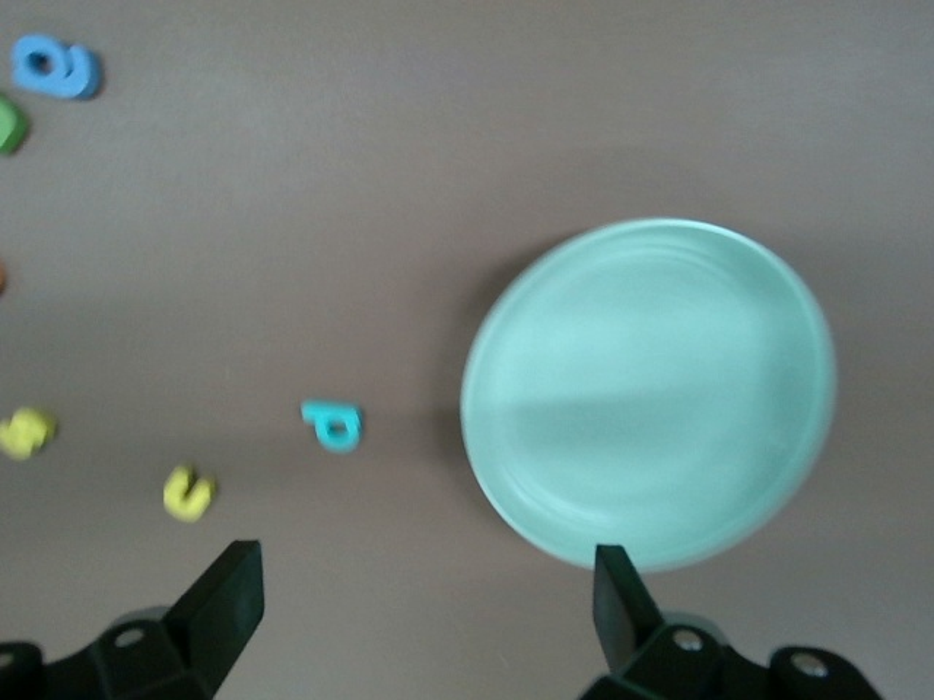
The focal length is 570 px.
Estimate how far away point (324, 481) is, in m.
0.334
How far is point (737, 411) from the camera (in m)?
0.326
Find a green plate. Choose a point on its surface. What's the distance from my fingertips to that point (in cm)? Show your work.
Where the fingertips would meet: pixel (433, 557), depth ~ 16.4 cm
Green plate: pixel (648, 395), depth ~ 32.2 cm
Forward = object depth - fingertip depth = 32.2 - 16.4 = 15.8 cm
Right of the fingertips ~ 11.2 cm
Down from the fingertips ~ -3.5 cm
Distance = sqrt(forward**2 + right**2 + down**2) = sqrt(15.8**2 + 11.2**2 + (-3.5)**2) = 19.7 cm
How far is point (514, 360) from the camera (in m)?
0.307
